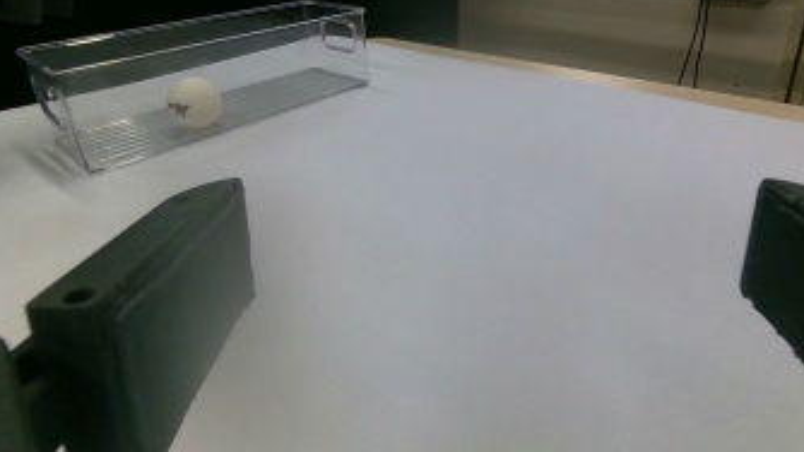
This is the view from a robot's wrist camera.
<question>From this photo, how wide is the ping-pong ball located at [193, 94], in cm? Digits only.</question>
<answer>3.7</answer>
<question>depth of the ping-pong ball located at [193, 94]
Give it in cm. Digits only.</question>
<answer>38.5</answer>
